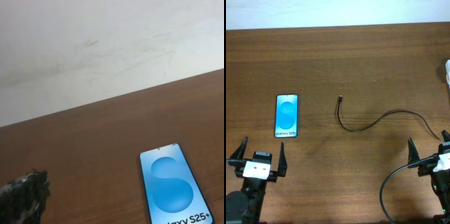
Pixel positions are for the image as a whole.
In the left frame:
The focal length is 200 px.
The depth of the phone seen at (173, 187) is 0.283 m.
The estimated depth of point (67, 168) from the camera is 0.406 m.
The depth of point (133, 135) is 0.432 m.
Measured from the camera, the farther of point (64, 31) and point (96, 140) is point (64, 31).
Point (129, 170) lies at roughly 0.347 m from the camera.
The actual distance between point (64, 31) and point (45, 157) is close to 0.324 m.
